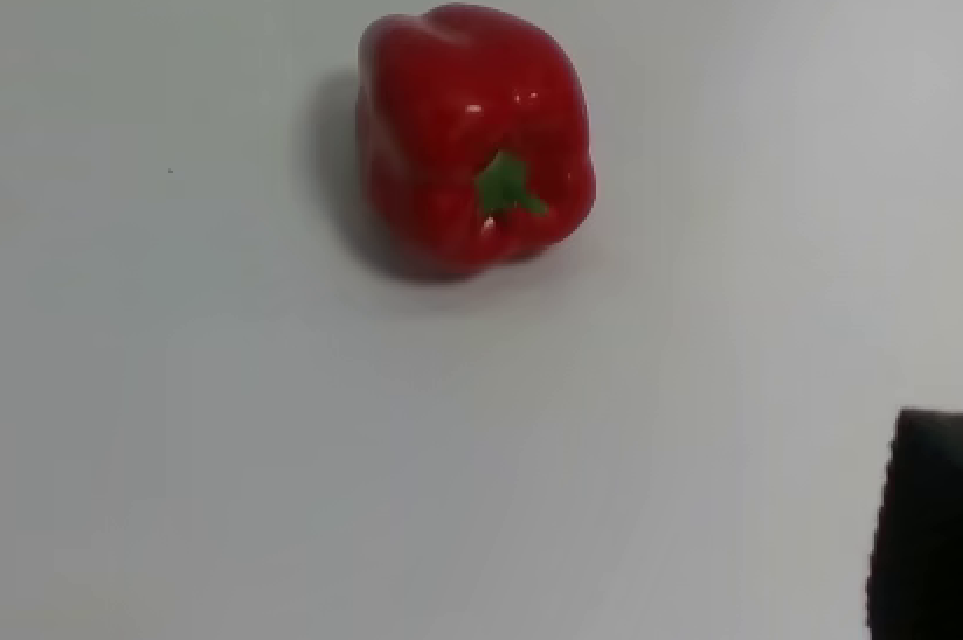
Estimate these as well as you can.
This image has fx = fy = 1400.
How far is the red bell pepper from where the fingertips are (cm)? Around 31.5 centimetres to the red bell pepper.
